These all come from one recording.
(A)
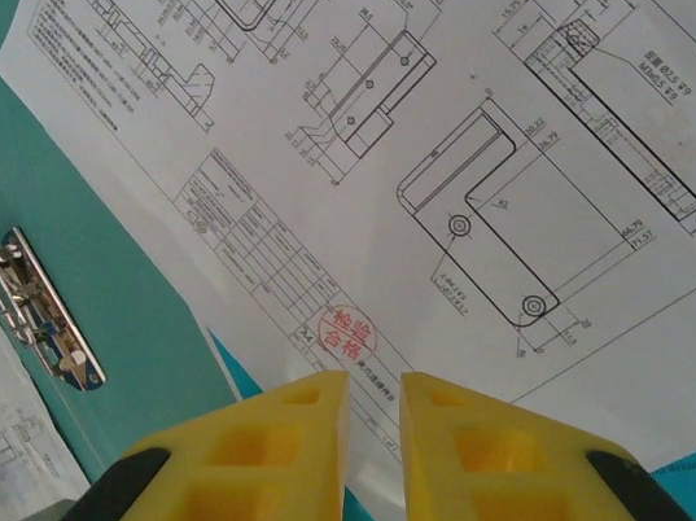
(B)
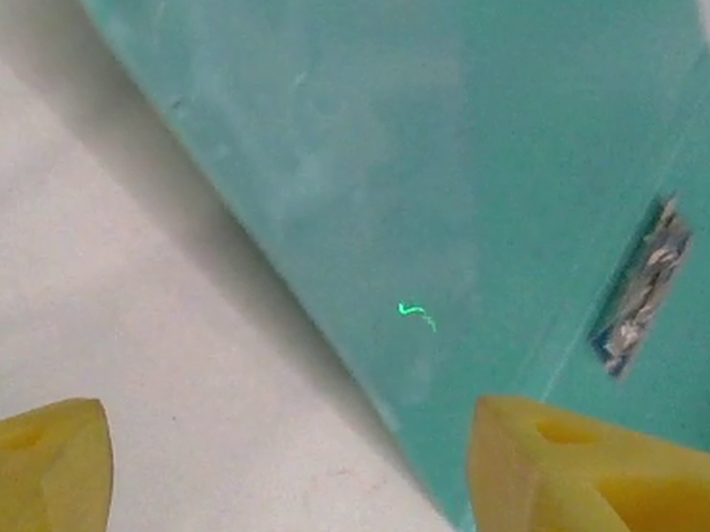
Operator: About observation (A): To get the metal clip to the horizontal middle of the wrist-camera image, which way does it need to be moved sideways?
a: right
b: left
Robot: a
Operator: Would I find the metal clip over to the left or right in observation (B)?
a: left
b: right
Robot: b
